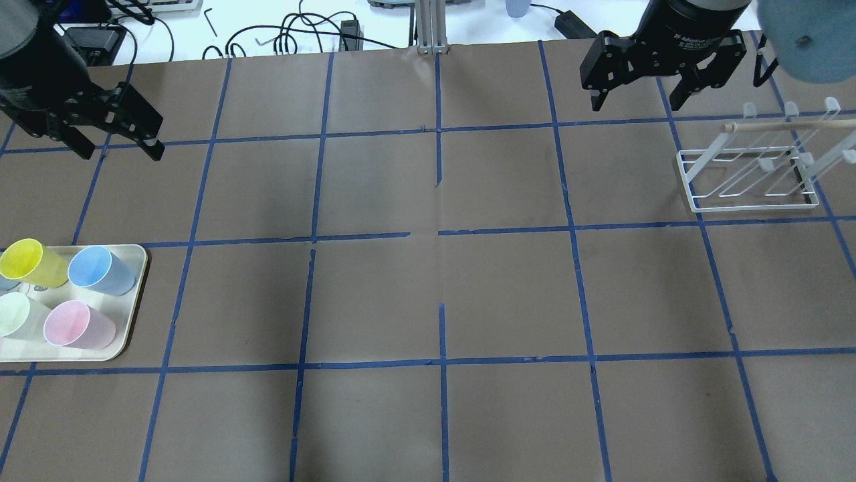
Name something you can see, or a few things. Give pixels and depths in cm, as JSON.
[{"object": "black power adapter", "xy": [568, 23], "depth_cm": 116.3}, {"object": "pink cup", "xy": [73, 323], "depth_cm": 81.0}, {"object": "pale green cup", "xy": [21, 316], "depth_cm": 79.1}]
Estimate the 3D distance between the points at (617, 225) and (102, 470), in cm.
96.3
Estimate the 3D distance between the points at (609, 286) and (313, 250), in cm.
54.6
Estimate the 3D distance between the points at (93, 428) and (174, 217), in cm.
39.4
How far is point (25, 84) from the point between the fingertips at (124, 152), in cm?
14.9
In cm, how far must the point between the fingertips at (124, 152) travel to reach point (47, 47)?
15.7
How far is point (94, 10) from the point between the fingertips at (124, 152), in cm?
16.2
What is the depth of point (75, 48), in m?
1.221
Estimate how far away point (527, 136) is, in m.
0.960
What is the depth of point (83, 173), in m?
0.990
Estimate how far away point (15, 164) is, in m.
1.003
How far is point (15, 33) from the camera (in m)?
0.391
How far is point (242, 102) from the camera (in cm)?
104.1
